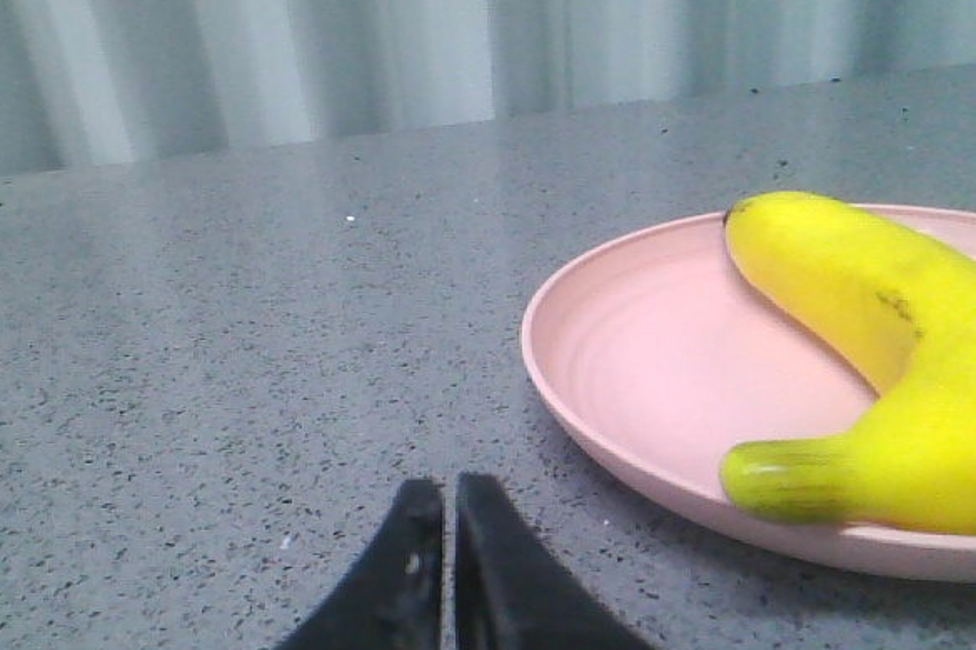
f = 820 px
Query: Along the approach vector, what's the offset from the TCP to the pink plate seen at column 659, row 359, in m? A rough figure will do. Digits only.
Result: 0.17
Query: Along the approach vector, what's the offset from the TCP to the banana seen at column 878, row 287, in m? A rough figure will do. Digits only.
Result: 0.13
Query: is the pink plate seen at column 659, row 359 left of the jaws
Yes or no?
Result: no
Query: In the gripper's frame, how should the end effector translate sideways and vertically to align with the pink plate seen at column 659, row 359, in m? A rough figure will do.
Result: 0.08 to the right; 0.04 down
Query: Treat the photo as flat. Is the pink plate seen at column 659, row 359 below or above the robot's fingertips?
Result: above
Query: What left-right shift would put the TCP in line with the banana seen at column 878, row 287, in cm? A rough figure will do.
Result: 13 to the right
